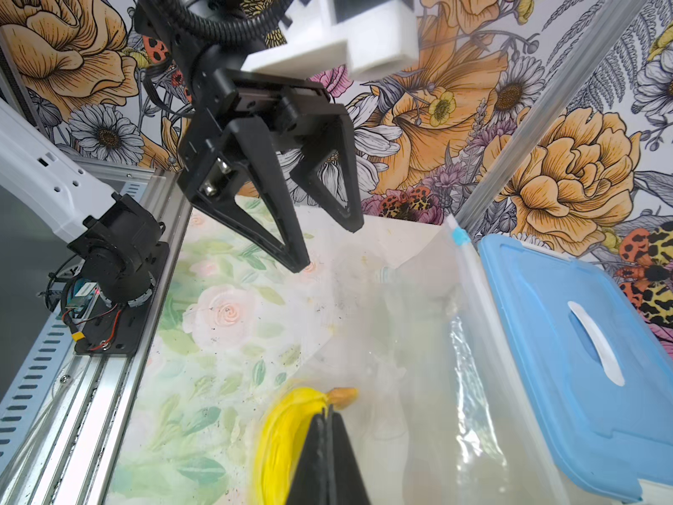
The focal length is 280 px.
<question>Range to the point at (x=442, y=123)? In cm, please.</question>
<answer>About 63.6 cm</answer>
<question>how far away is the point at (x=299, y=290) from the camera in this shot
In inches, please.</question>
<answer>About 20.3 in</answer>
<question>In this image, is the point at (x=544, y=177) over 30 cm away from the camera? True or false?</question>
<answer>True</answer>
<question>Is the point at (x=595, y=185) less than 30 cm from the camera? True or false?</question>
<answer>False</answer>
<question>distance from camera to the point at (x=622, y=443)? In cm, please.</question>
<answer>About 28.6 cm</answer>
